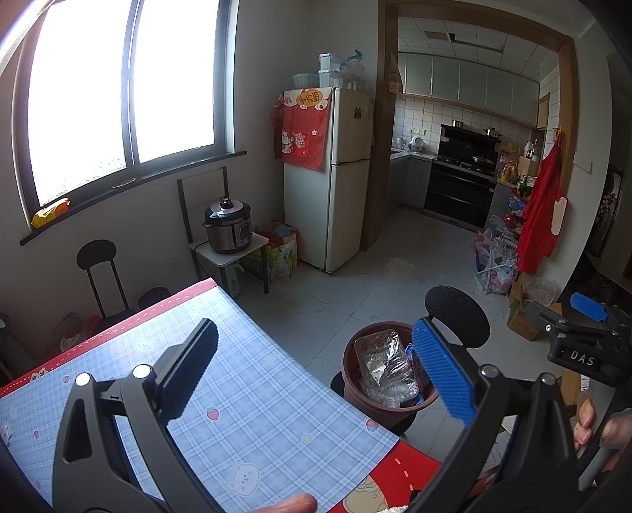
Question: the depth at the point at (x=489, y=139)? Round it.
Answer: 95 inches

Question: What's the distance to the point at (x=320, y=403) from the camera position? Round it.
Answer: 15 inches

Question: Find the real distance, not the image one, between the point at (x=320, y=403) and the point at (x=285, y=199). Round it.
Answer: 65 inches

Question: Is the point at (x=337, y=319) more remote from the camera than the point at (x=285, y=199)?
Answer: No

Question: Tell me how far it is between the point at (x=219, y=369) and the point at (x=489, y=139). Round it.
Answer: 146 inches

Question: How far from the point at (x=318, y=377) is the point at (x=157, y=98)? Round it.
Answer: 74 inches

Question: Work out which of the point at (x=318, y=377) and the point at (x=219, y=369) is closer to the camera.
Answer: The point at (x=219, y=369)

